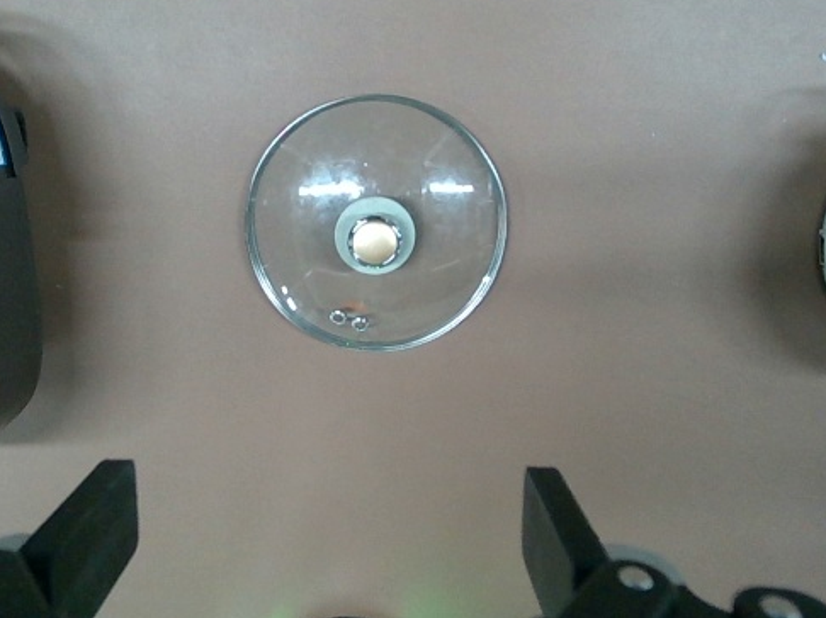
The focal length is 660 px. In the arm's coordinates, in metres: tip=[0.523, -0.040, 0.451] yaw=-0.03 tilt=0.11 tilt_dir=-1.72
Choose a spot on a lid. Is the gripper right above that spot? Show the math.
Lid: at (376, 207)
Spot straight below the gripper: (365, 237)
Offset right in the picture ≈ 0.009 m
Offset up in the picture ≈ 0.021 m
Picture right, in the arm's axes = (cos(yaw), sin(yaw)) = (cos(-0.03), sin(-0.03)) = (1.000, -0.030)
Picture up, in the arm's axes = (-sin(yaw), cos(yaw)) = (0.030, 1.000)
Move = offset right × picture right + offset up × picture up = 0.009 × (1.000, -0.030) + 0.021 × (0.030, 1.000) = (0.010, 0.021) m
New position = tip + move = (0.523, -0.040) + (0.010, 0.021) = (0.533, -0.019) m
Length of the move = √(0.010² + 0.021²) = 0.023 m
Lined up (within 0.02 m)? 0.023 ≥ 0.02, so no
